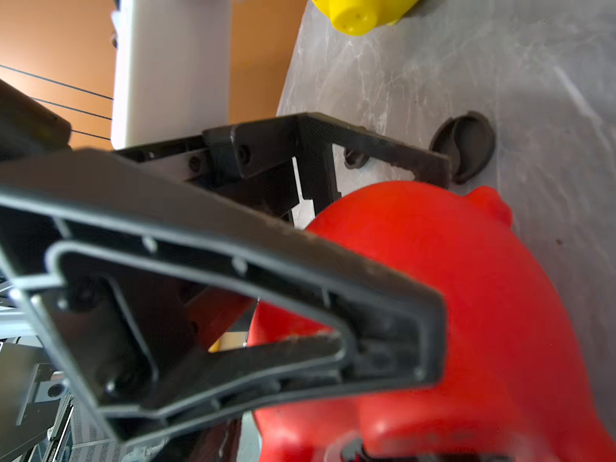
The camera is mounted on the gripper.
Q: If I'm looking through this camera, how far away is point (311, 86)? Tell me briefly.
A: Roughly 35.7 cm from the viewpoint.
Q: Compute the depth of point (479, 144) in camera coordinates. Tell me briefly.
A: That's 13.0 cm.
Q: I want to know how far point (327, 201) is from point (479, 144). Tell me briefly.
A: About 8.4 cm apart.
